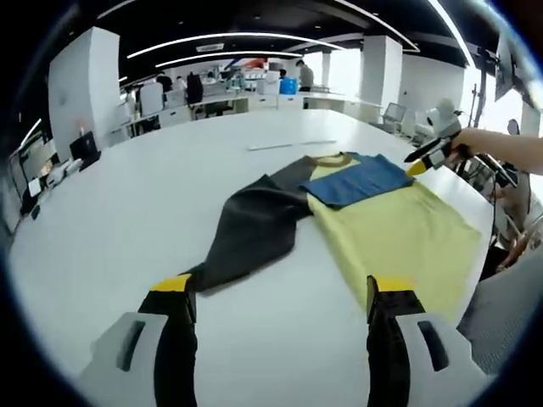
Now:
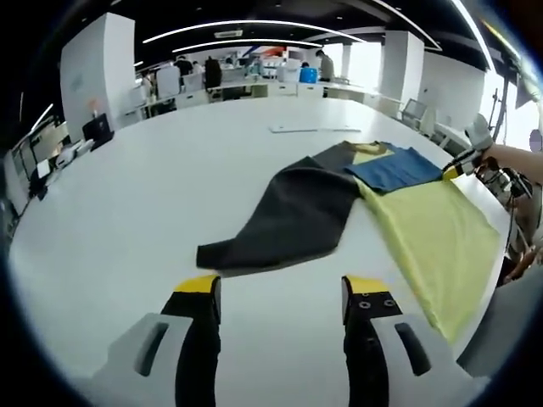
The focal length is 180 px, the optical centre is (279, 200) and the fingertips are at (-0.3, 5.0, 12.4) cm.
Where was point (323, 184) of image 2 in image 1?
[274, 204]
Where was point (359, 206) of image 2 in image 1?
[309, 224]
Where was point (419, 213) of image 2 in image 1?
[379, 222]
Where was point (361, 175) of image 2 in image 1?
[315, 192]
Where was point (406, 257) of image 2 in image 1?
[356, 272]
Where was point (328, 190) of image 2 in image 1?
[279, 209]
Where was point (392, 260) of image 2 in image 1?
[341, 277]
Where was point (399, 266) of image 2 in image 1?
[347, 282]
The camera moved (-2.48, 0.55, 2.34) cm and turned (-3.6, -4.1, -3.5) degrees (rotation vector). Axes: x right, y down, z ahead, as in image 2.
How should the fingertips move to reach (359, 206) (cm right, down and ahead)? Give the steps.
Match in image 1: (309, 224)
Lens distortion: too large to triangulate
Depth by eye ≈ 24.0 cm
Right of the camera ≈ 11.4 cm
Down from the camera ≈ 0.8 cm
From the fingertips = (right, down, depth) - fingertips = (11.4, 0.8, 24.0) - (-0.3, 5.0, 12.4) = (11.7, -4.2, 11.6) cm
Between the fingers? no
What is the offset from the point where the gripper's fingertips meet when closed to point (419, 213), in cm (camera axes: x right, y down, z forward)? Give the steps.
Match in image 1: (379, 222)
Lens distortion: too large to triangulate
Depth by eye ≈ 22.6 cm
Right of the camera ≈ 22.7 cm
Down from the camera ≈ 2.0 cm
From the fingertips = (right, down, depth) - fingertips = (22.7, 2.0, 22.6) - (-0.3, 5.0, 12.4) = (23.0, -3.0, 10.2) cm
Between the fingers? no
